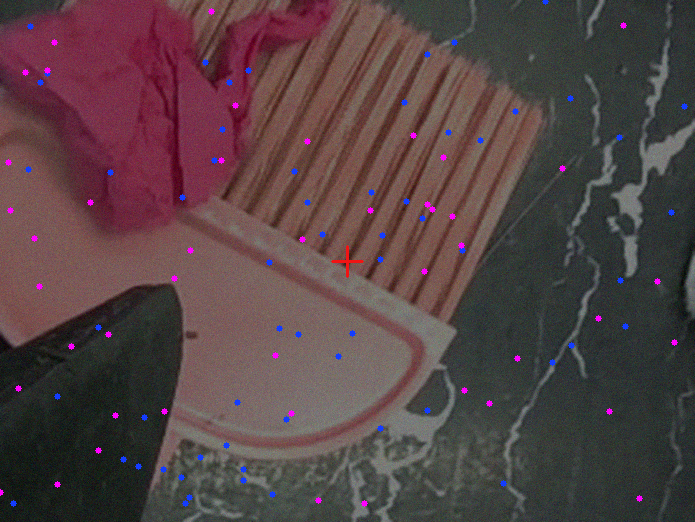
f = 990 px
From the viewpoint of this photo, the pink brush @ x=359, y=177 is 0.248 m away.
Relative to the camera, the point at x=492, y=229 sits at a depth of 0.256 m.
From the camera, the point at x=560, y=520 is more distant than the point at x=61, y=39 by 0.076 m.
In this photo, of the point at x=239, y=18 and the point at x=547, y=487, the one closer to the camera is the point at x=239, y=18.
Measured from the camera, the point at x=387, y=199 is 0.248 m away.
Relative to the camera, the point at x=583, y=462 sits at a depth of 0.279 m.
